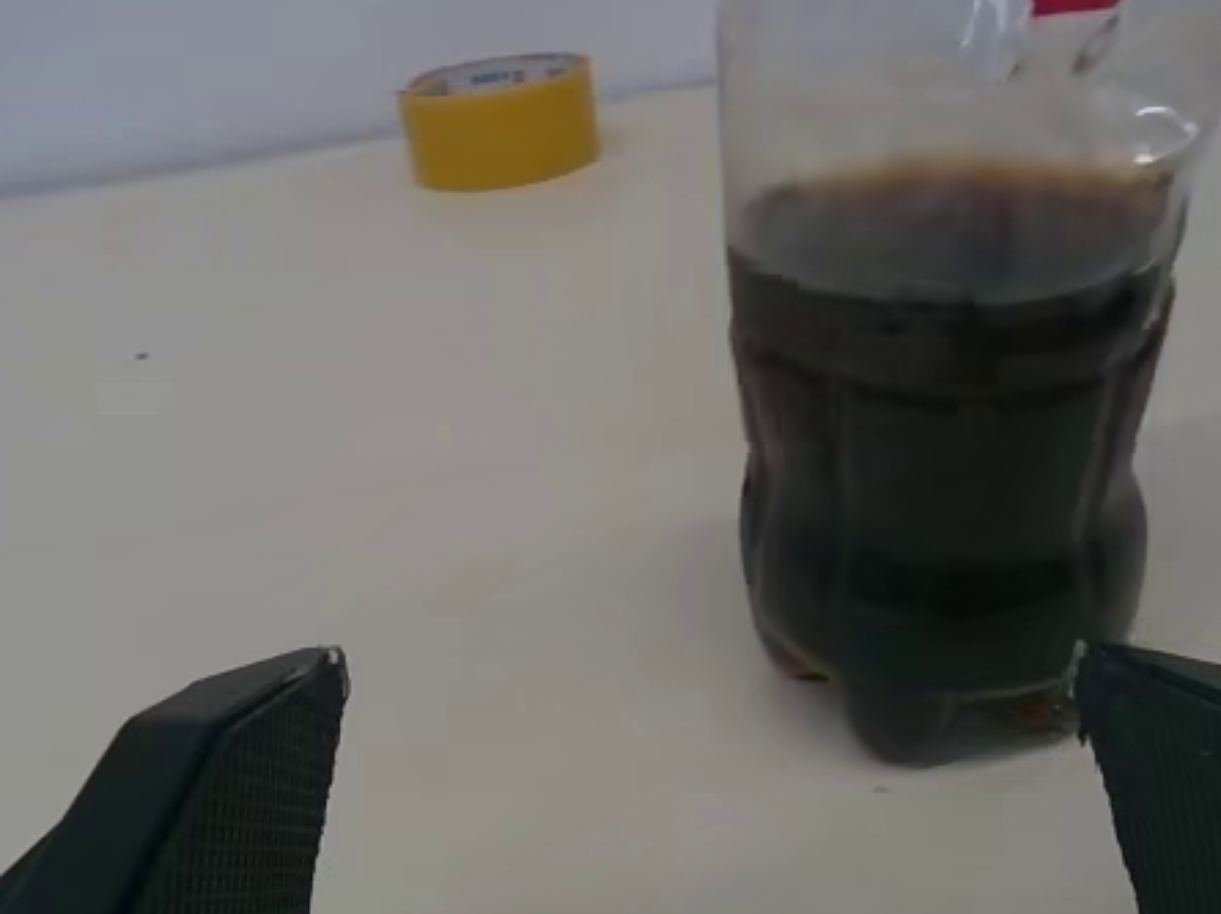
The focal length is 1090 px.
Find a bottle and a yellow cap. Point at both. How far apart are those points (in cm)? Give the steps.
Bottle: pixel (937, 223), depth ≈ 13.4 cm
Yellow cap: pixel (503, 122), depth ≈ 44.0 cm
Difference in the image plane ≈ 16.7 cm
Depth difference = 44.0 − 13.4 = 30.6 cm
Distance = √(difference in the image plane² + depth difference²) = √(16.7² + 30.6²) = 34.9 cm
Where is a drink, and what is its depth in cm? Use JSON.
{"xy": [947, 325], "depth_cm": 13.6}
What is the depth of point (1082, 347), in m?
0.137
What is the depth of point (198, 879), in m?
0.069
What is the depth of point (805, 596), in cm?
17.0
